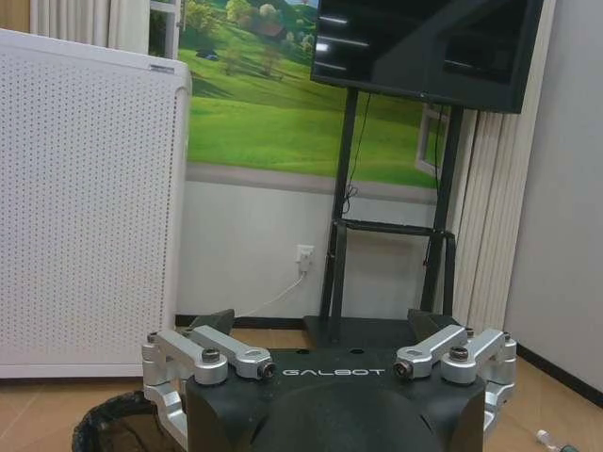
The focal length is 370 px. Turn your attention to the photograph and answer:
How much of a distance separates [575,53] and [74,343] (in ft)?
7.644

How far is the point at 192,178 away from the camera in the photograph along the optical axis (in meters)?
1.645

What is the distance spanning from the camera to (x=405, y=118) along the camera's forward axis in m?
1.808

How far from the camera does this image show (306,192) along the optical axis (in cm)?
176.8

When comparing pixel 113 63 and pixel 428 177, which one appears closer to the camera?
pixel 113 63

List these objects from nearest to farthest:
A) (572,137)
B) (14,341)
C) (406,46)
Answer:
(14,341) → (406,46) → (572,137)

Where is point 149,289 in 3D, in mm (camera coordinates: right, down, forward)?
(-488, 185, 1168)

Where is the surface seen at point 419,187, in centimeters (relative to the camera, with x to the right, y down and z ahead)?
(59.1, -22.0, 188.4)

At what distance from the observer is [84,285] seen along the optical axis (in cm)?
112.2

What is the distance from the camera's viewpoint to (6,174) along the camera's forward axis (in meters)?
1.027

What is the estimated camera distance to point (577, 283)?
158.7cm

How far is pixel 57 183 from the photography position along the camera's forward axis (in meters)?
1.059

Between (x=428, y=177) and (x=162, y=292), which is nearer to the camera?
(x=162, y=292)

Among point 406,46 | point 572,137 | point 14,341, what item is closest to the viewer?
point 14,341

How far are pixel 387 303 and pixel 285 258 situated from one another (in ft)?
1.999

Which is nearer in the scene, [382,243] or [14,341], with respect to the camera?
[14,341]

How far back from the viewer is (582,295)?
1561 millimetres

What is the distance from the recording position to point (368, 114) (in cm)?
176.8

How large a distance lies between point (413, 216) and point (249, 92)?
100.2 cm

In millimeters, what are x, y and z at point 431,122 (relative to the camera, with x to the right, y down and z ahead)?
(640, -540, 1841)

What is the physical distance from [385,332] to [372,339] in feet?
0.406

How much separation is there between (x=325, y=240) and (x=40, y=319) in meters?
1.174

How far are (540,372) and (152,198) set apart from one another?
1814mm
